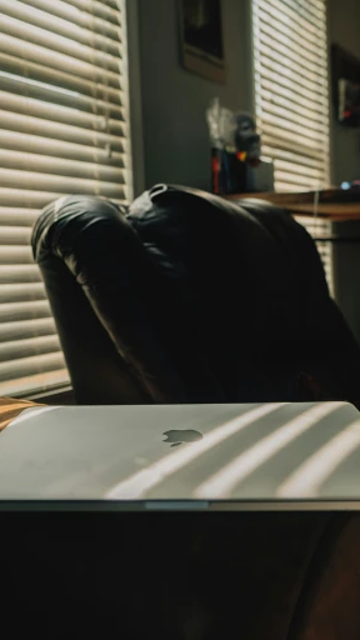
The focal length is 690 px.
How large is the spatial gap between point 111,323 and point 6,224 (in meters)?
0.77

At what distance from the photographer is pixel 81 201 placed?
4.25 feet

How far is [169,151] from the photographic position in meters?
2.58

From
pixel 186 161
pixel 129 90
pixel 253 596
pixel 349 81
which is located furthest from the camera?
pixel 349 81

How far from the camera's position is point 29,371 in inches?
74.7

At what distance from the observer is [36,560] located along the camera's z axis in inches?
21.8

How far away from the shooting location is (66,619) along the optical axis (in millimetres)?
537

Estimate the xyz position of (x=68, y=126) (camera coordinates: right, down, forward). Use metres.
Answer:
(-0.34, -0.58, 2.06)

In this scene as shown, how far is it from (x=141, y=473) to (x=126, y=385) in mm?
738

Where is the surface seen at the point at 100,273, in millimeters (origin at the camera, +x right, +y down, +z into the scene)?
(-136, -81, 1179)

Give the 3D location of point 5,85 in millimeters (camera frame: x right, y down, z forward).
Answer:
(-460, -619, 1798)

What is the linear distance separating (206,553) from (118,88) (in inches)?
79.0

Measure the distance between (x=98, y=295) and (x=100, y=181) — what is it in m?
1.10

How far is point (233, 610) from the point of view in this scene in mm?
495

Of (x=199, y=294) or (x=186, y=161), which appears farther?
(x=186, y=161)

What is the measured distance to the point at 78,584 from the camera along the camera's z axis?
0.53 m

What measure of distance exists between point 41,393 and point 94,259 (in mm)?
848

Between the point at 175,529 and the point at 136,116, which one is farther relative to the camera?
the point at 136,116

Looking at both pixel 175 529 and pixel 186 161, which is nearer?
pixel 175 529

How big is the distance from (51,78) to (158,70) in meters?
0.62

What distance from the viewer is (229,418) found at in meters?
0.64

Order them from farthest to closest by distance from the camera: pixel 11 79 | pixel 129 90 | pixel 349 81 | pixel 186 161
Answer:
1. pixel 349 81
2. pixel 186 161
3. pixel 129 90
4. pixel 11 79

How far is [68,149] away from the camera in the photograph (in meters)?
2.03
